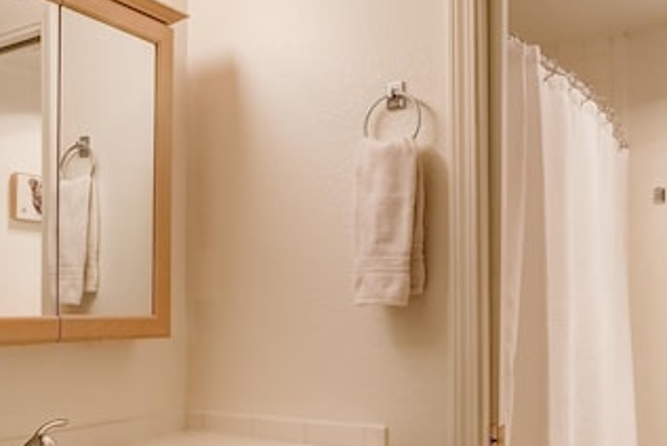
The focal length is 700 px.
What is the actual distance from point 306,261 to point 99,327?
0.51 meters

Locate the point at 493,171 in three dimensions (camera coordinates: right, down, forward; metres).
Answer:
(0.35, -0.11, 1.55)

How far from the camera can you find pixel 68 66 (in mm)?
1612

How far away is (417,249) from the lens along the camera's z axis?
1.52 metres

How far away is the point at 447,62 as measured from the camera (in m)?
1.58

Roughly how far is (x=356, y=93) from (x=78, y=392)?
3.16ft

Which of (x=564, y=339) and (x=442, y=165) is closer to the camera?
(x=442, y=165)

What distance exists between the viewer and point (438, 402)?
150 cm

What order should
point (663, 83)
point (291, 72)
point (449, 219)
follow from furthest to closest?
1. point (663, 83)
2. point (291, 72)
3. point (449, 219)

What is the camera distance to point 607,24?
288 cm

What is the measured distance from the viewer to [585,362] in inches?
82.4

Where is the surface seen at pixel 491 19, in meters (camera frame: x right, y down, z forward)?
(0.35, -0.44, 1.59)

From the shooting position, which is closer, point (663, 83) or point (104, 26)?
point (104, 26)

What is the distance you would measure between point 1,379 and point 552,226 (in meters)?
1.43

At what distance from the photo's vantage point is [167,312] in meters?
1.75

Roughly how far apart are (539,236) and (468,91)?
1.70ft

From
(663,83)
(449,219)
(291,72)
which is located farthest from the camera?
(663,83)

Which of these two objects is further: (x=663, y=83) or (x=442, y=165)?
(x=663, y=83)

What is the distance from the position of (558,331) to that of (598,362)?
36 centimetres

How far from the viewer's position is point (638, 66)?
9.63ft

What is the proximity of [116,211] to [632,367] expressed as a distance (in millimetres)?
2013

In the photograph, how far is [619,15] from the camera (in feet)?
9.19

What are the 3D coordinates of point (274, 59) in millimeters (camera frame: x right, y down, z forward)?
(-149, -409, 1847)
